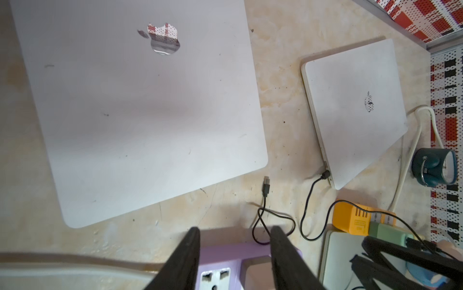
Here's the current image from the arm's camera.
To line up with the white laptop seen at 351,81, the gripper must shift right.
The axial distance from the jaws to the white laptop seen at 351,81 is 10.0 inches.
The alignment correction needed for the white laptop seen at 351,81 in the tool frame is 8.6 inches right and 1.9 inches up.
